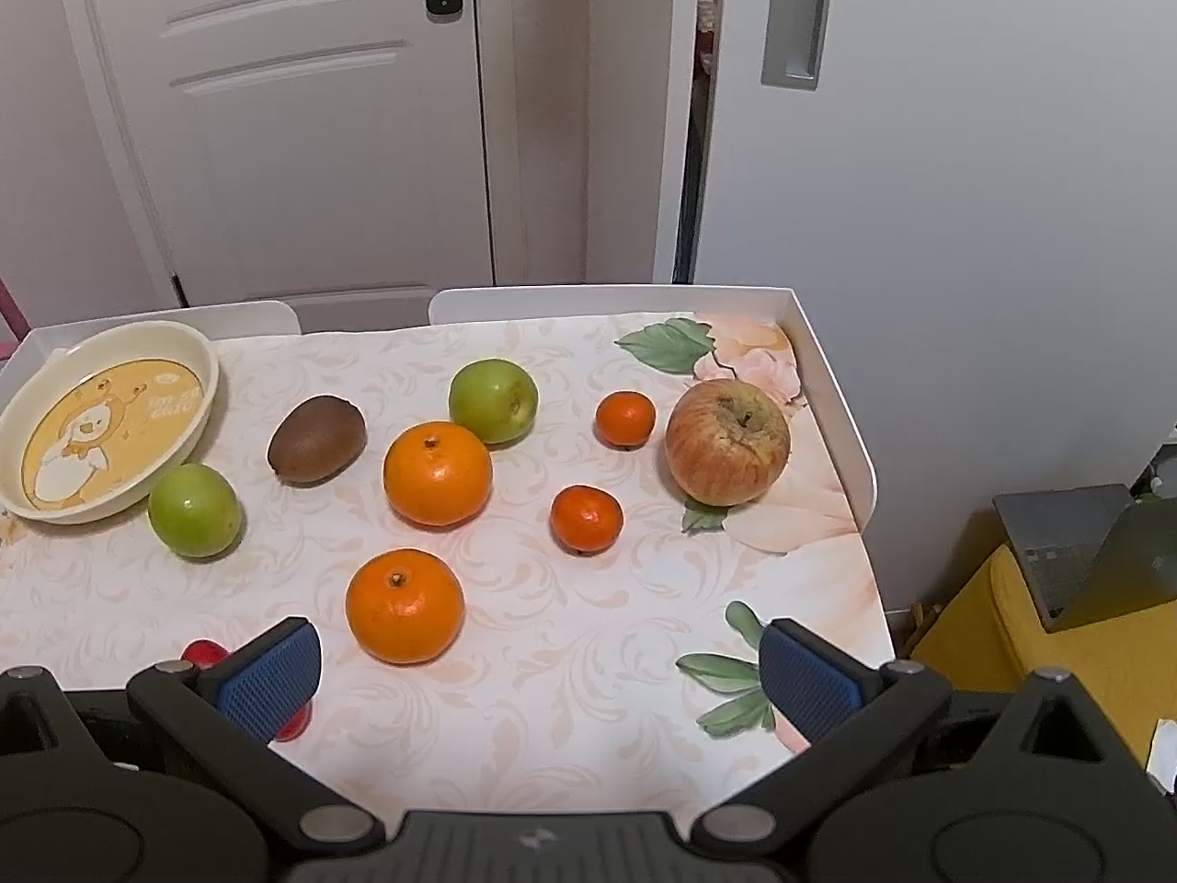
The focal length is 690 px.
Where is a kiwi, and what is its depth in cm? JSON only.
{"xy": [317, 450], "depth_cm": 39.7}
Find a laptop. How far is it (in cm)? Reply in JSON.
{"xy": [1115, 560], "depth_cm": 54.5}
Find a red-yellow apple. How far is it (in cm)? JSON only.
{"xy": [726, 443], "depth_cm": 35.0}
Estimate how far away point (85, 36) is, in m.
0.938
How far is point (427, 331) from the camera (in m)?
0.504
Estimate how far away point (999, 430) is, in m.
0.711
